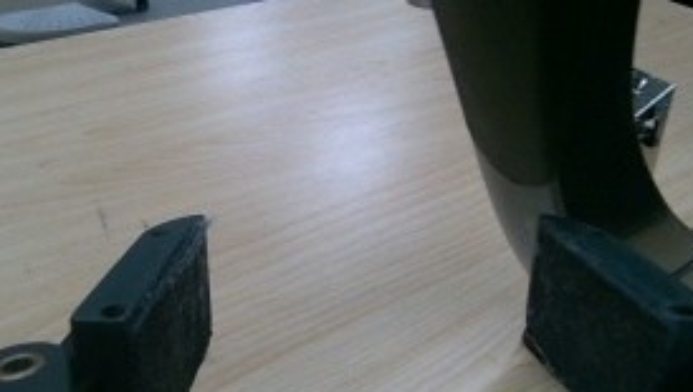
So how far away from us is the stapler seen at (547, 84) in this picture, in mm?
I'd estimate 99 millimeters.
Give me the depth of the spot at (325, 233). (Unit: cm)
That's 30.8 centimeters.
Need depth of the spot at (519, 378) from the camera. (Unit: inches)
About 9.5 inches from the camera.
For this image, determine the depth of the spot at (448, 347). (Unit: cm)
25.2 centimeters.
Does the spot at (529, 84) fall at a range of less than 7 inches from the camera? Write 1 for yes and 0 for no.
1
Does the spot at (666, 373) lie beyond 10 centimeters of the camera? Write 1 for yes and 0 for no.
0
